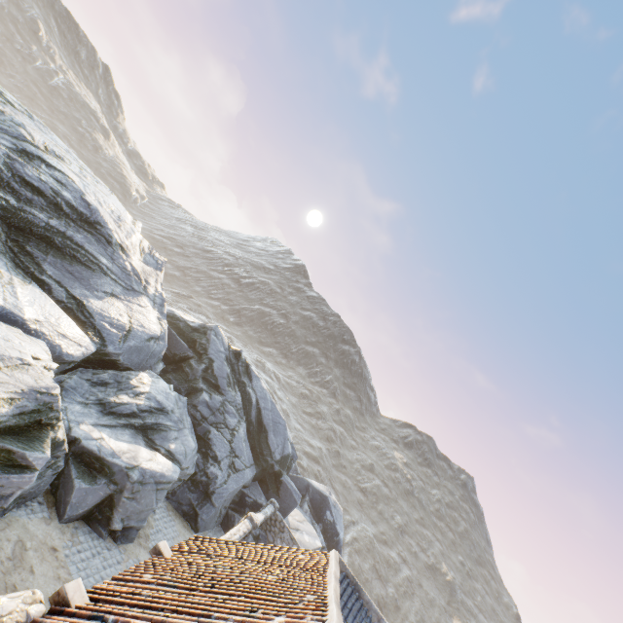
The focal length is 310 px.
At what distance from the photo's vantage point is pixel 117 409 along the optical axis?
12.8m

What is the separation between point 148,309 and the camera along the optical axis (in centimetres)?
1680

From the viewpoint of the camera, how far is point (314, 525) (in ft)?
85.2

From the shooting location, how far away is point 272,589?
20.2 feet

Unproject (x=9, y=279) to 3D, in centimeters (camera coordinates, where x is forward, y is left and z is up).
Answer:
(1012, 982, 103)

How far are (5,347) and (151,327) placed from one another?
855 centimetres

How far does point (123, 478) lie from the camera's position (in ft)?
35.8

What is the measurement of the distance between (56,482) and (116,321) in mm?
6366

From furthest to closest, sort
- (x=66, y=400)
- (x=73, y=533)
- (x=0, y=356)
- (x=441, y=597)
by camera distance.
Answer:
(x=441, y=597) > (x=66, y=400) > (x=73, y=533) > (x=0, y=356)

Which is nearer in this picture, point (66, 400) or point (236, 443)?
point (66, 400)

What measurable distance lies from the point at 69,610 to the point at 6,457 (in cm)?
369

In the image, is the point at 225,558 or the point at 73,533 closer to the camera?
the point at 225,558

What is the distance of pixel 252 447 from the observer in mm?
22297

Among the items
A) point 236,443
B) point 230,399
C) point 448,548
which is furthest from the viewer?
point 448,548

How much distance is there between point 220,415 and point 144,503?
8.14 meters

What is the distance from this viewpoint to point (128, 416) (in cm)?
1304

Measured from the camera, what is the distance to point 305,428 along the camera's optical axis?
203 feet

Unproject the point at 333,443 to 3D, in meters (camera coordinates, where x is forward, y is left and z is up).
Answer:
(67.56, -4.75, -28.61)

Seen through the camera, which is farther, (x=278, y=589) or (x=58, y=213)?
(x=58, y=213)

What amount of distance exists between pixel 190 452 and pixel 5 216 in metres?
12.2

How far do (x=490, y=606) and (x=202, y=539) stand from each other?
316ft

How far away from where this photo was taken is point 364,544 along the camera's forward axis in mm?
46219

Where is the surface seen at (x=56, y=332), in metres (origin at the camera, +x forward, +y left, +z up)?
(10.38, 8.48, -0.70)
